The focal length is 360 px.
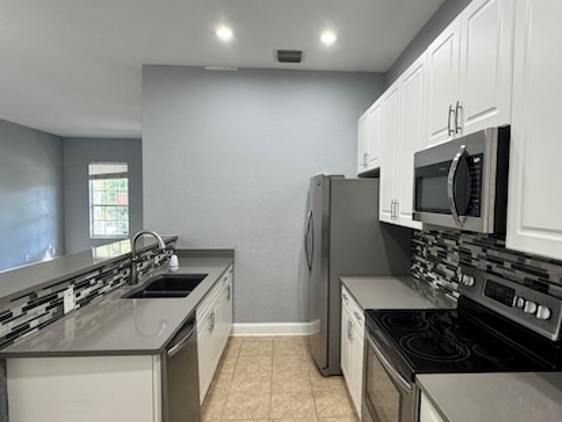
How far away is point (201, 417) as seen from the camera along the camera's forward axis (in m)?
2.55

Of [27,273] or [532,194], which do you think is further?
[27,273]

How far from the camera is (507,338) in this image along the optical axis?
1.52 m

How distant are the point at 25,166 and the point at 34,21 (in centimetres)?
569

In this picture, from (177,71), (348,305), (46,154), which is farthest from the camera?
(46,154)

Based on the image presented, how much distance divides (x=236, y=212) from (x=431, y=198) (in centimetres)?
250

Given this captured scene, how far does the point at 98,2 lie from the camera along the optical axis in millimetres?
2722

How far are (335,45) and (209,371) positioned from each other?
2.92m

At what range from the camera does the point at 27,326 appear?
1.77m

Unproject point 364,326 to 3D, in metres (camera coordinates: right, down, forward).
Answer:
(0.50, 0.68, 2.08)

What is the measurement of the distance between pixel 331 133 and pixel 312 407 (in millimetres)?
2662

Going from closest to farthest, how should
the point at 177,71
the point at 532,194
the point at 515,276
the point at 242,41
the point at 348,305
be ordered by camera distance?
1. the point at 532,194
2. the point at 515,276
3. the point at 348,305
4. the point at 242,41
5. the point at 177,71

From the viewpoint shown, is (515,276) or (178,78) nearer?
(515,276)

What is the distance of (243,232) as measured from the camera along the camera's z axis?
13.1ft

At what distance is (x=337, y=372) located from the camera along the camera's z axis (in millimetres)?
3043

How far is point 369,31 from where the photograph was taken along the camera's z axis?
3.00 meters

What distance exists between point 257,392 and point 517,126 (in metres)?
2.57

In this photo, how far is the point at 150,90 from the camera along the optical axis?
396 centimetres

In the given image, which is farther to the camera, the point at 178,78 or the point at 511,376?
the point at 178,78

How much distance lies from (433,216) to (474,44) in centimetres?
78

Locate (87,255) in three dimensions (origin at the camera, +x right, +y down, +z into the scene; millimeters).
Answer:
(-1348, 320, 2662)

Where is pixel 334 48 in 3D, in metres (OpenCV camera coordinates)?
(0.51, -1.49, 3.34)

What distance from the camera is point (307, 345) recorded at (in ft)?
12.1
